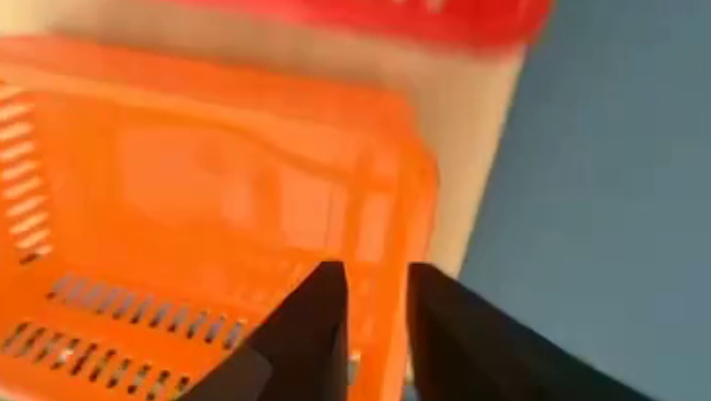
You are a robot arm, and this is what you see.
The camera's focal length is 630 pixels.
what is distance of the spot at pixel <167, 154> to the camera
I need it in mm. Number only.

209

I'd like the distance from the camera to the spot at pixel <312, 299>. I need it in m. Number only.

0.087

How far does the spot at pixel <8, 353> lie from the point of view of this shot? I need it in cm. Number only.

21.2

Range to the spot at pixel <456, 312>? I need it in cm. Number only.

8.3

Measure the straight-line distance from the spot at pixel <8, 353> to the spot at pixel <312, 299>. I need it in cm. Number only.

17.4

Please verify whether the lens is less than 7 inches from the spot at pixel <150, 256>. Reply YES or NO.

NO.

